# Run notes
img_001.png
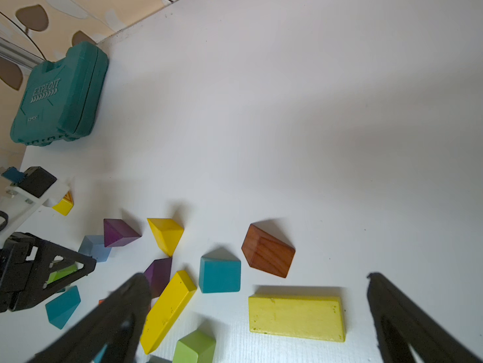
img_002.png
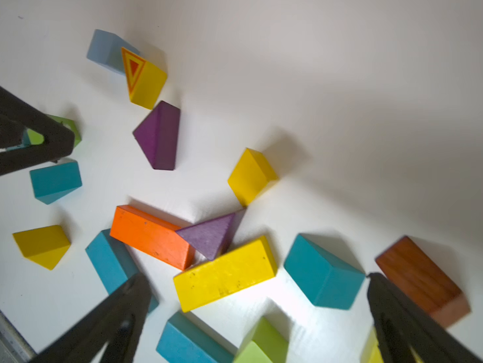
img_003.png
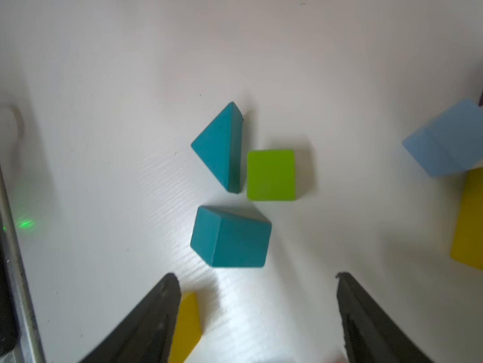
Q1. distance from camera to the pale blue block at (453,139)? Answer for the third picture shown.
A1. 5.0 inches.

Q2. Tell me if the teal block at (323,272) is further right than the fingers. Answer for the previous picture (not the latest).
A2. Yes.

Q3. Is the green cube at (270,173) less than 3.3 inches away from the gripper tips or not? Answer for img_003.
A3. Yes.

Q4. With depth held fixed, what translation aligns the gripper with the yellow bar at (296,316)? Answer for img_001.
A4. Right by 1.5 inches / down by 4.8 inches.

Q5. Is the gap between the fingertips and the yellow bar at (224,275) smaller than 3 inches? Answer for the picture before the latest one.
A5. No.

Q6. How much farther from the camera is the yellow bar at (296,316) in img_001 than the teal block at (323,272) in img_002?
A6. 1.9 inches.

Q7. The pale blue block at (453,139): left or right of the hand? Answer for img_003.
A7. Right.

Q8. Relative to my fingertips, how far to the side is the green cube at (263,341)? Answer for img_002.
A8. Right by 0.3 inches.

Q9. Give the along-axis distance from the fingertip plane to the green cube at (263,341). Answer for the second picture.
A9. 1.1 inches.

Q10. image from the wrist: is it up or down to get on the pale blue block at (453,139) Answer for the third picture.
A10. Up.

